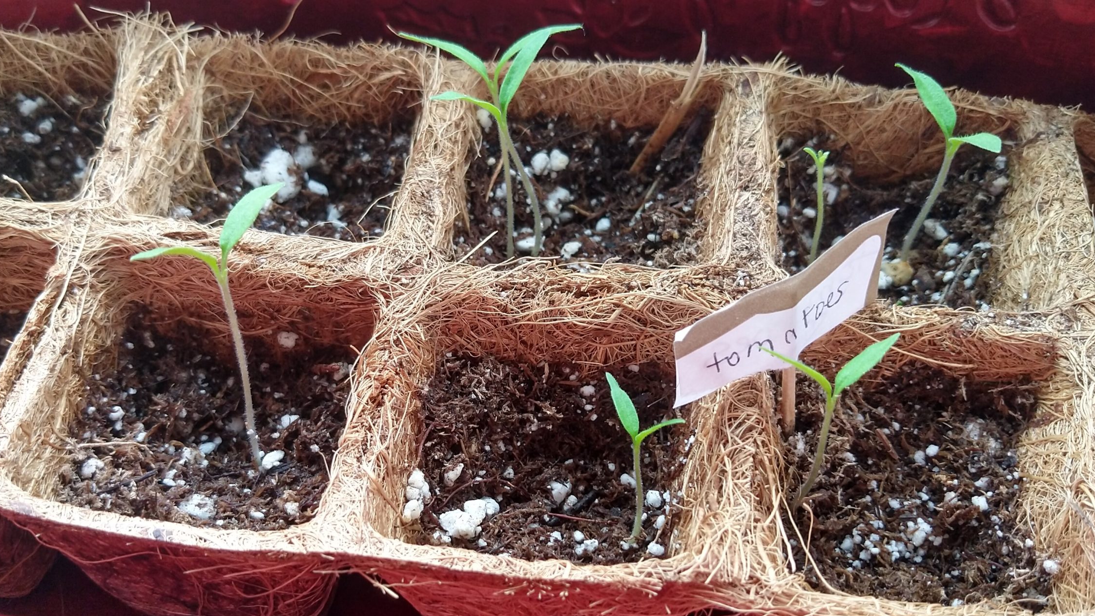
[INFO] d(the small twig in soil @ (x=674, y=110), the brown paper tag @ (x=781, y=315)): 8 centimetres
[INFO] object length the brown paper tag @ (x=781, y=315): 4 centimetres
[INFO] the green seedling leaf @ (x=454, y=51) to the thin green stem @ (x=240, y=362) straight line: 7 centimetres
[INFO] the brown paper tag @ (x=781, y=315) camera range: 15 centimetres
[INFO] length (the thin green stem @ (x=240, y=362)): 4 centimetres
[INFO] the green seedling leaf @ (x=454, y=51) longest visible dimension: 2 centimetres
